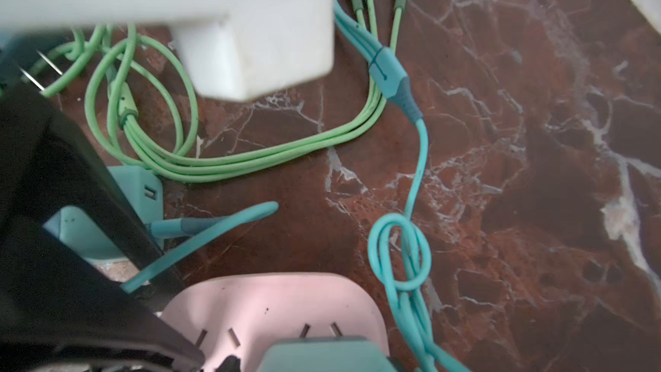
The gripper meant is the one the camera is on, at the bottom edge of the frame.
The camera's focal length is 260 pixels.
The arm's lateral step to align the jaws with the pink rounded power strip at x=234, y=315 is 1.1 in left.
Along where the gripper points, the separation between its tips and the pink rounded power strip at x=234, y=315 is 0.6 in.
